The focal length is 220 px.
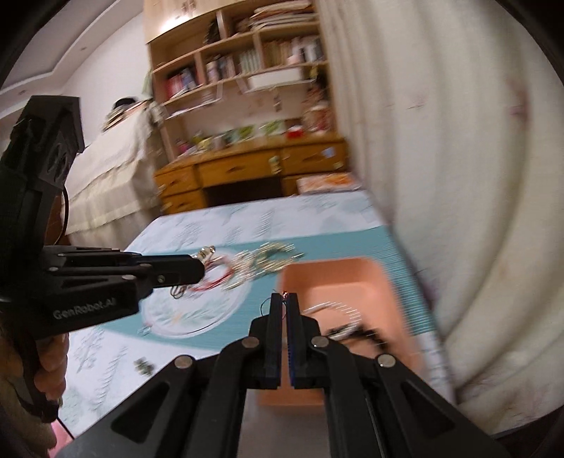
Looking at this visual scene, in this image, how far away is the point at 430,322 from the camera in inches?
7.98

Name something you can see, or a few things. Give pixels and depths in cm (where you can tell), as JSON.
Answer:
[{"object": "wooden desk", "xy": [247, 169], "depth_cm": 110.3}, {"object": "white pearl bracelet", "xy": [331, 307]}, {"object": "ring", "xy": [143, 329]}, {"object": "tray", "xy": [338, 278], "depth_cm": 28.1}]

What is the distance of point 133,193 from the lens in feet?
3.750

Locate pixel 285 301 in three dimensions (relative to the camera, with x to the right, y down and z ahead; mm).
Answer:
(1, 32, 116)

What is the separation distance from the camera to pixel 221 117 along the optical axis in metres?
1.398

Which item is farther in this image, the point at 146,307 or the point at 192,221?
the point at 192,221

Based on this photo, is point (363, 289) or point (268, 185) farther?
point (268, 185)

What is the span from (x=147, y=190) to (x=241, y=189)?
26.67 inches

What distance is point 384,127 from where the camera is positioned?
48.6 centimetres

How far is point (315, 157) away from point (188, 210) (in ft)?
2.785

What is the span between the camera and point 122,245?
1.373m

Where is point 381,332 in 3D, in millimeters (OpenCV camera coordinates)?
(112, 101, 211)

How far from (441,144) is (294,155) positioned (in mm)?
855

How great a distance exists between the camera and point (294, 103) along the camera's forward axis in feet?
4.249

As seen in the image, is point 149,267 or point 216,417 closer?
point 216,417

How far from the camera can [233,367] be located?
63 mm

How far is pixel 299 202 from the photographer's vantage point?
0.529 meters

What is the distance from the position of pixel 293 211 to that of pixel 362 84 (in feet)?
1.966
